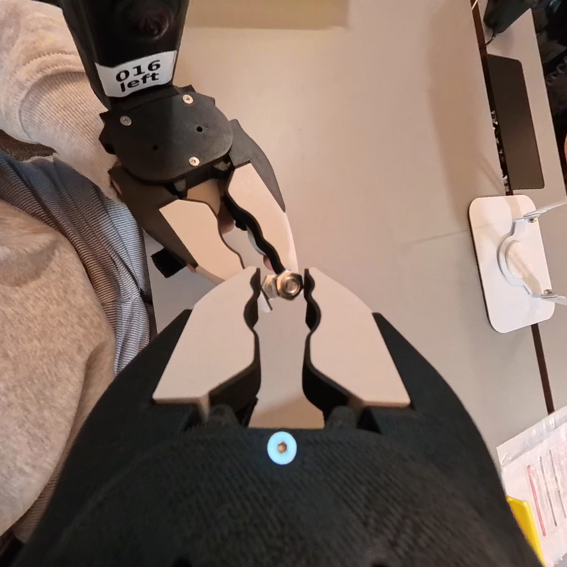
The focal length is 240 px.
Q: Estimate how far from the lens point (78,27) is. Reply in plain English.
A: It's roughly 9.2 cm from the lens.
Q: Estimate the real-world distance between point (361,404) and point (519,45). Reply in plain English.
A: It's about 77.7 cm.
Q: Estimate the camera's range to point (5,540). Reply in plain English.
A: Looks like 23.8 cm.
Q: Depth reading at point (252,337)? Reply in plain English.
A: Roughly 8.3 cm from the viewpoint.
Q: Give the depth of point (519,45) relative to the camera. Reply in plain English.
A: Depth: 46.5 cm.
